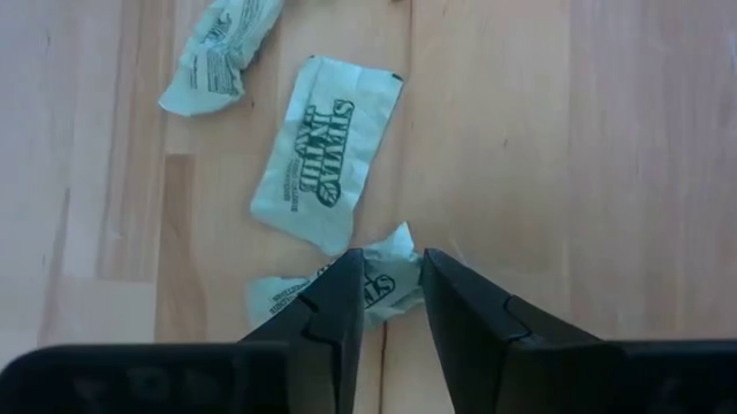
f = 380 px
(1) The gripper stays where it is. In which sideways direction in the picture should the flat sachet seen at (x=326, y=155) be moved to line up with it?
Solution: right
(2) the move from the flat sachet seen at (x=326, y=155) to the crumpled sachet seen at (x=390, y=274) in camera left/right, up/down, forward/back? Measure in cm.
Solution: 1.9 centimeters to the right, then 3.5 centimeters down, then 0.9 centimeters back
